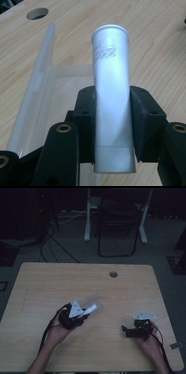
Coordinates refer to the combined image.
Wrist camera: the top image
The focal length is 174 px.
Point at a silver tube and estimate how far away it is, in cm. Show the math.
Location: (112, 99)
Edges: (97, 100), (129, 98)
Apparent size = sqrt((129 - 97)^2 + (100 - 98)^2) = 32 px
Real size: about 1.9 cm
Distance = focal length * real size / apparent size = 174 * 1.9 / 32 = 10.3 cm
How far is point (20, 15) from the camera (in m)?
0.379
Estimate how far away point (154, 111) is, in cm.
7.7
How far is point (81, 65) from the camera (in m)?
0.250
